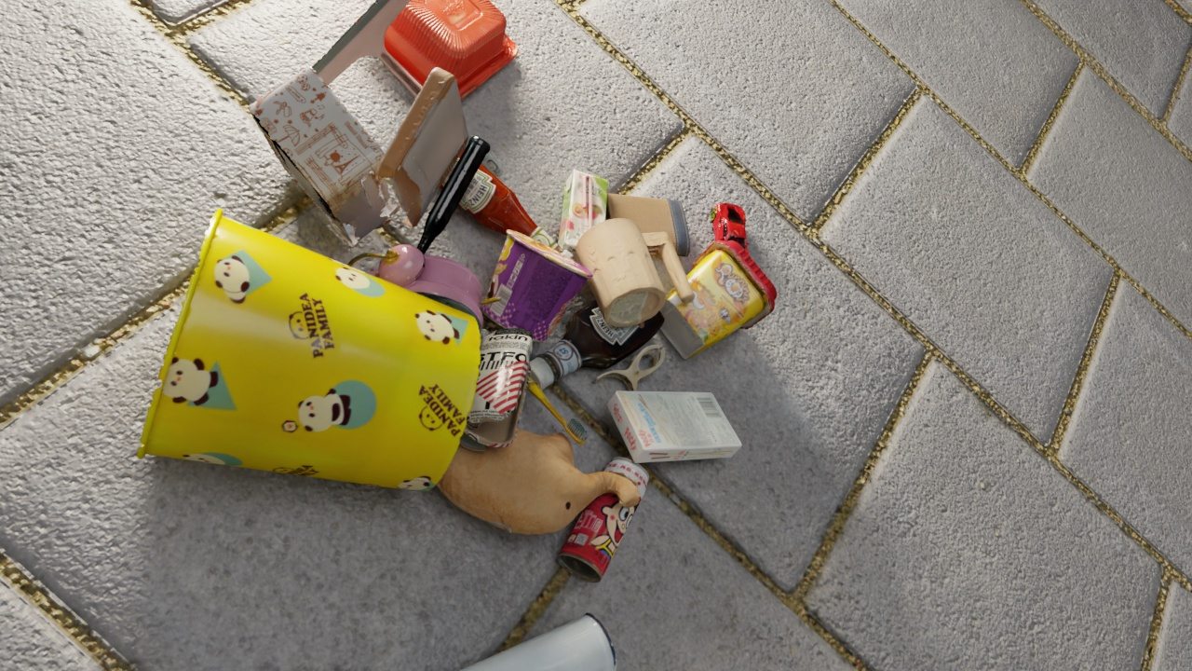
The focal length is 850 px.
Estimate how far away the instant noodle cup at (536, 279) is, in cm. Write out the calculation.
Endpoints: (546, 245), (503, 329)
True size ≈ 10.8 cm
Apparent size = √((546 − 503)² + (329 − 245)²) = 94 px
Depth = focal length × true size ÷ apparent size = 850 × 10.8 ÷ 94 = 97.7 cm
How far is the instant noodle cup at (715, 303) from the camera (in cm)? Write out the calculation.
Endpoints: (668, 339), (748, 273)
True size ≈ 13.2 cm
Apparent size = √((748 − 668)² + (339 − 273)²) = 104 px
Depth = focal length × true size ÷ apparent size = 850 × 13.2 ÷ 104 = 107.9 cm
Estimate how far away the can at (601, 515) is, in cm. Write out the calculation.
Endpoints: (635, 462), (574, 576)
True size ≈ 14.3 cm
Apparent size = √((635 − 574)² + (576 − 462)²) = 129 px
Depth = focal length × true size ÷ apparent size = 850 × 14.3 ÷ 129 = 94.2 cm
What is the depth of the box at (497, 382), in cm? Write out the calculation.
Endpoints: (510, 328), (486, 450)
True size ≈ 13.0 cm
Apparent size = √((510 − 486)² + (450 − 328)²) = 124 px
Depth = focal length × true size ÷ apparent size = 850 × 13.0 ÷ 124 = 89.1 cm
